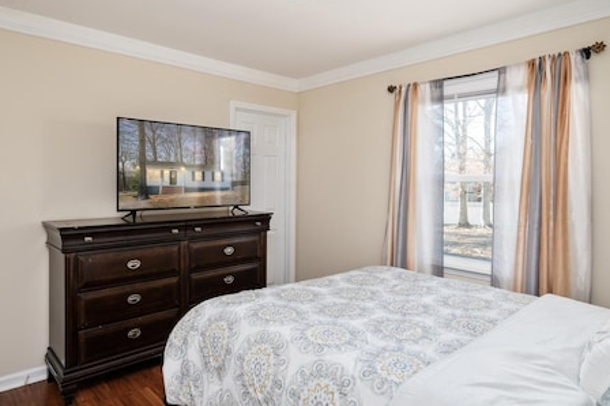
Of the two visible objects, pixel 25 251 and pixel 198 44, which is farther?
pixel 198 44

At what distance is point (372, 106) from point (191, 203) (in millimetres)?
1883

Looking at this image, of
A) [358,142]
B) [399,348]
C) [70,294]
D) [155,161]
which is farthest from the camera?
[358,142]

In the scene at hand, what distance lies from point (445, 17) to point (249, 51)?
5.28ft

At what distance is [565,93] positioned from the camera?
2.51 meters

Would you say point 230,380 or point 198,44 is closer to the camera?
point 230,380

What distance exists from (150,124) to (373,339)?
7.38 feet

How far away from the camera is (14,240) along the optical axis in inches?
101

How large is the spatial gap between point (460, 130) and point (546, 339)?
1958 mm

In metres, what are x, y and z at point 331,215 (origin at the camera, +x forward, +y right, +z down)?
(4.03, 0.27, 0.13)

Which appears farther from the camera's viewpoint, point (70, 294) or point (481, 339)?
point (70, 294)

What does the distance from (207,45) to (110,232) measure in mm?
1711

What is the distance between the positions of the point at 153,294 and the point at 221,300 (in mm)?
990

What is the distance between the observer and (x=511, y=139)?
276 centimetres

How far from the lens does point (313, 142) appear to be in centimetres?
418

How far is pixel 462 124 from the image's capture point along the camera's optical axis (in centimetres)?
311

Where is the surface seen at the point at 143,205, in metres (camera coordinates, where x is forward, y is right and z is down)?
(2.88, -1.22, 0.01)

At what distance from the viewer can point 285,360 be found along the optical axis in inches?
58.1

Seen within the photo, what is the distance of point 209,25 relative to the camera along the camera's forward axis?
108 inches

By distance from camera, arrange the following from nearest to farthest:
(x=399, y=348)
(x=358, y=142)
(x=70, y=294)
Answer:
1. (x=399, y=348)
2. (x=70, y=294)
3. (x=358, y=142)

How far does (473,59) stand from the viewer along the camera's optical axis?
2.97m

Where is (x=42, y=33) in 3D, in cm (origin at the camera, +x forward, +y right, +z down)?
(260, -184, -119)

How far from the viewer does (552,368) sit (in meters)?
1.31
